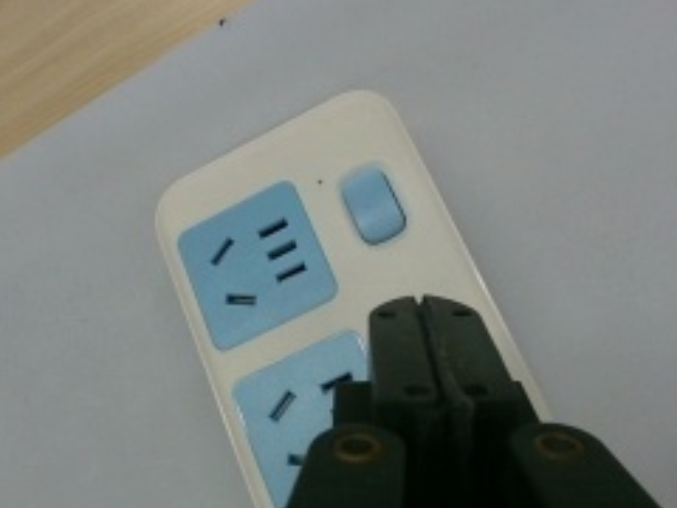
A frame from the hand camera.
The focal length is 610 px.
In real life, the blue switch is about 0.02 m long.
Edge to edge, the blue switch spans 0.01 m.
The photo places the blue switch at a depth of 0.15 m.
